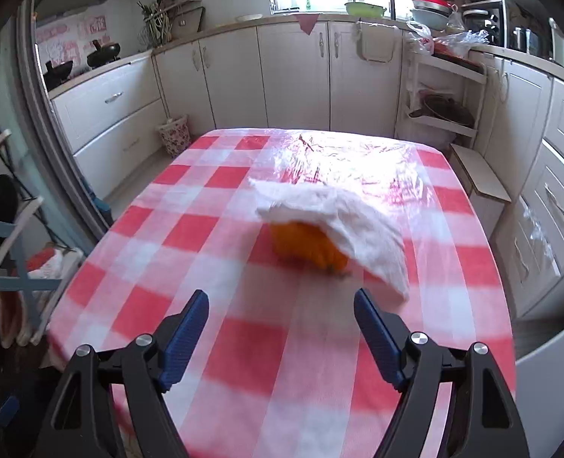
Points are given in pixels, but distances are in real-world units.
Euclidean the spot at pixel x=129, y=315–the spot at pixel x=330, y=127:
128.2 cm
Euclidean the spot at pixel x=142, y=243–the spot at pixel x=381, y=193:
30.0 cm
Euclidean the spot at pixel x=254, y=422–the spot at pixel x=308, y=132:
44.2 cm
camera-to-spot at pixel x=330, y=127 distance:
119.7 cm
